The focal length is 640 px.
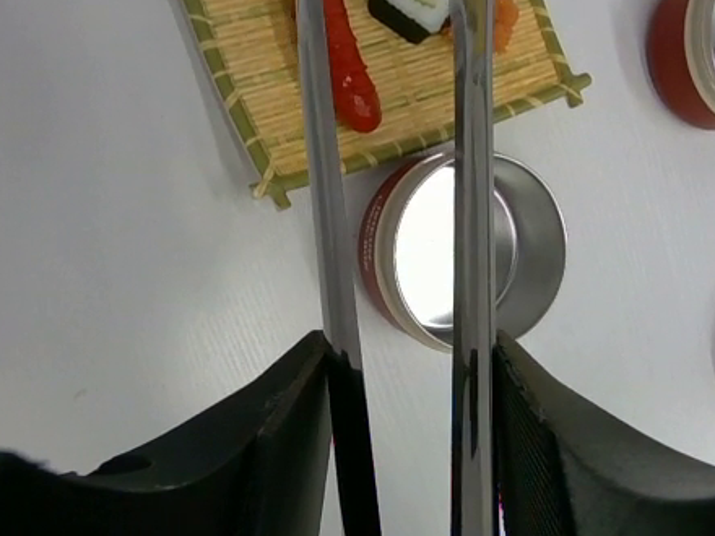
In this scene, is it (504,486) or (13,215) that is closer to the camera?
(504,486)

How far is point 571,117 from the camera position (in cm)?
41.6

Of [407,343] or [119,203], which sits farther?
[407,343]

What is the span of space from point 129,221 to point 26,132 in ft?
0.20

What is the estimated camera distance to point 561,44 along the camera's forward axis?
1.341ft

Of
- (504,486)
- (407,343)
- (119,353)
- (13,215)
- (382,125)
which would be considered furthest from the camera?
(407,343)

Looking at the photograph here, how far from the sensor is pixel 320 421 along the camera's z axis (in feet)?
0.41

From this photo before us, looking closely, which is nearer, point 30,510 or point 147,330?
point 30,510

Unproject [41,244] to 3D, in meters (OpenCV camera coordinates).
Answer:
(-0.155, -0.012, 0.323)

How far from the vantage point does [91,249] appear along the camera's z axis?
33.0 centimetres

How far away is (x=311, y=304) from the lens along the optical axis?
1.210 feet

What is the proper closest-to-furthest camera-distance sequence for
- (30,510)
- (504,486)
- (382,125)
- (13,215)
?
(30,510) < (504,486) < (13,215) < (382,125)

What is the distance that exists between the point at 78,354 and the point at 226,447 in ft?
0.91

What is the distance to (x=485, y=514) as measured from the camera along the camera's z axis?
0.430 ft

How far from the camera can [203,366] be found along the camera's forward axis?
353mm

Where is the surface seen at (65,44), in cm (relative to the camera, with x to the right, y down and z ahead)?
(-14.2, -11.0, 31.9)

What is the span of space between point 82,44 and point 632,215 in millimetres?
360

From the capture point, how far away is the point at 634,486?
0.06m

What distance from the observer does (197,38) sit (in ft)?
1.07

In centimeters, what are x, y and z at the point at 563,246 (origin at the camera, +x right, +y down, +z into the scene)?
(11.9, -1.3, 35.9)

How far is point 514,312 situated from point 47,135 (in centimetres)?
26.8

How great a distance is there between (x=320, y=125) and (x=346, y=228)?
0.06 meters

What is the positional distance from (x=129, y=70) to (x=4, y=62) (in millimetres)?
55
